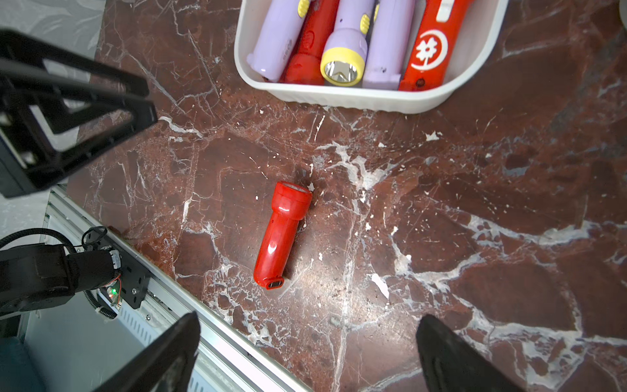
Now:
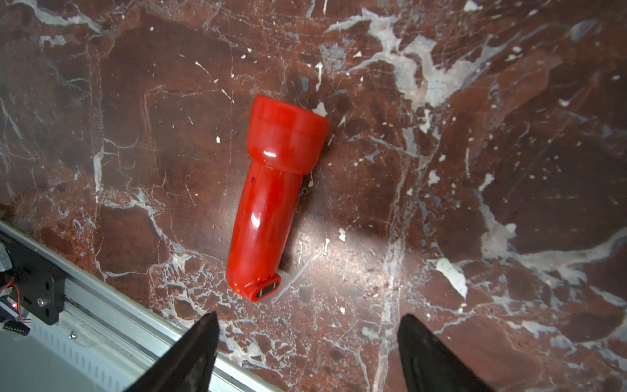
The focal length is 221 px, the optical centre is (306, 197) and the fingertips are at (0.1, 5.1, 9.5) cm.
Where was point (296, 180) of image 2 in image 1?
[295, 223]
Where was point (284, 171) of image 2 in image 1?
[289, 218]
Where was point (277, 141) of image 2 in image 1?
[285, 204]
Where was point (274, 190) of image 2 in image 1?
[283, 228]
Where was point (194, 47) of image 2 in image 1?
[250, 150]
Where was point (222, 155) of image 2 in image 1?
[258, 206]
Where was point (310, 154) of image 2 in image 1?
[303, 211]
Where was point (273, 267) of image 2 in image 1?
[280, 271]
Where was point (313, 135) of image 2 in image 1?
[305, 202]
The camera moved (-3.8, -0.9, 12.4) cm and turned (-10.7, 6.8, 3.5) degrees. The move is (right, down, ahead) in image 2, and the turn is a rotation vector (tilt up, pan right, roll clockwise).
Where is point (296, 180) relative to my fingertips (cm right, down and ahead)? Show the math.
Match in image 1: (295, 223)
Lens distortion: small
Corrected for the turn = (295, 223) rotated by (10.7, -6.8, -3.5) degrees = (269, 183)
Parallax in x = 269 - 296 = -27 px
Pixels from centre = 269 - 306 = -37 px
Depth = (focal length * move right - pixels from centre * move ahead) / parallax = (221 * (-3.8) - (-37) * 12.4) / (-27) = (-839.8 - (-458.8)) / (-27) = -381 / (-27) = 14.1 cm
Right of the camera = (x - centre x) * depth / focal length = (296 - 306) * 14.1 / 221 = -0.6 cm
Down from the camera = (y - centre y) * depth / focal length = (180 - 197) * 14.1 / 221 = -1.1 cm
Offset = (right, down, depth) - fingertips = (-0.6, -1.1, 14.1) - (0.1, 5.1, 9.5) = (-0.7, -6.2, 4.6) cm
Between the fingers? no
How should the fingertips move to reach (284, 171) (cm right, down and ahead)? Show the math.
Match in image 1: (289, 218)
Lens distortion: small
Corrected for the turn = (289, 218) rotated by (10.7, -6.8, -3.5) degrees = (262, 178)
Parallax in x = 262 - 284 = -22 px
Pixels from centre = 262 - 306 = -44 px
Depth = (focal length * move right - pixels from centre * move ahead) / parallax = (221 * (-3.8) - (-44) * 12.4) / (-22) = (-839.8 - (-545.6)) / (-22) = -294.2 / (-22) = 13.4 cm
Right of the camera: about -1.3 cm
Down from the camera: about -1.4 cm
Offset = (right, down, depth) - fingertips = (-1.3, -1.4, 13.4) - (0.1, 5.1, 9.5) = (-1.4, -6.5, 3.9) cm
Between the fingers? no
